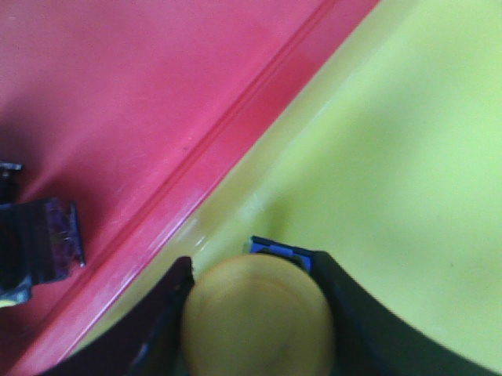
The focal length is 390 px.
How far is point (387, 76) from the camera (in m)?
0.186
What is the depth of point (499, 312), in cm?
17.8
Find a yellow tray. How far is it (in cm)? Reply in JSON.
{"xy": [377, 171], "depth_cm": 18.4}
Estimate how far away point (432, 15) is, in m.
0.186
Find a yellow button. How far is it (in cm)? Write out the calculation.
Pixel: (256, 315)
Edges: (183, 315), (331, 315)
Apparent span = 331 - 183 = 148 px
True span ≈ 3.4 cm
Depth = focal length * true span / apparent span = 390 * 3.4 / 148 = 9.0 cm
